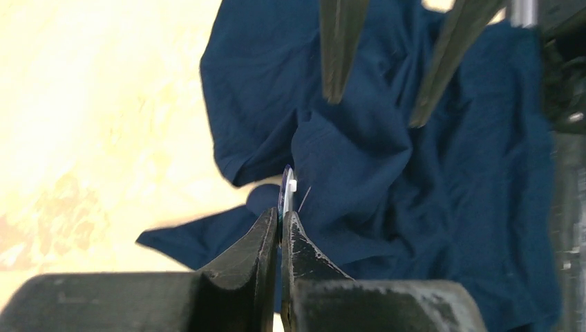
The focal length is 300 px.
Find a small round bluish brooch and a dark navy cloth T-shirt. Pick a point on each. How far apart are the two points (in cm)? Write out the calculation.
Small round bluish brooch: at (286, 185), depth ≈ 15.1 cm
Dark navy cloth T-shirt: at (428, 207), depth ≈ 28.2 cm
Offset across the image ≈ 13.4 cm
Depth offset = 28.2 − 15.1 = 13.1 cm
Straight-line distance = √(offset across the image² + depth offset²) = √(13.4² + 13.1²) = 18.7 cm
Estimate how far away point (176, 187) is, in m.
0.297
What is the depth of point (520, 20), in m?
0.362
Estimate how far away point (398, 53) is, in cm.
32.0
